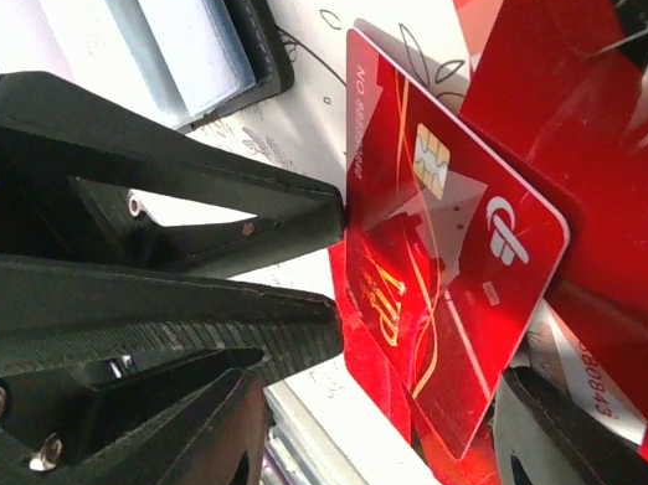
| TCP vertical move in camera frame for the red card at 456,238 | up |
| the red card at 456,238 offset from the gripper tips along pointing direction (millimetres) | 6 |
